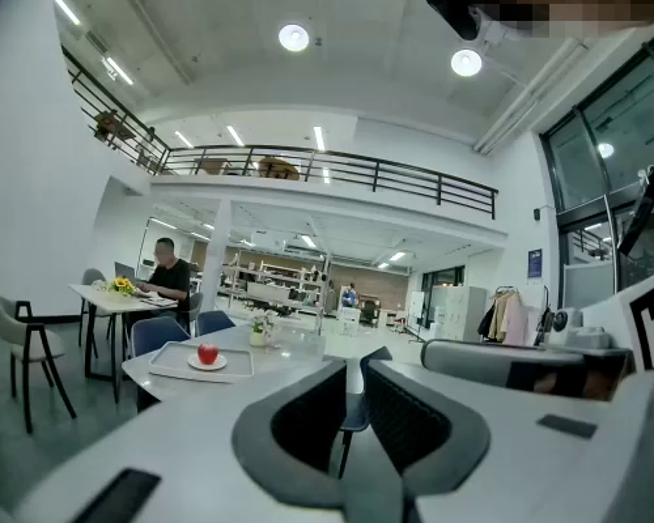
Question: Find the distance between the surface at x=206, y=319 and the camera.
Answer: 118.5 centimetres

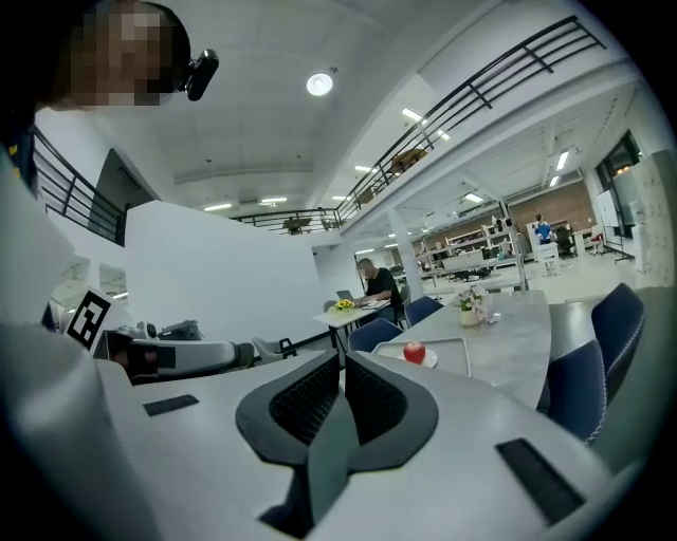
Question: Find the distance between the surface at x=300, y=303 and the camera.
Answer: 301.5 centimetres

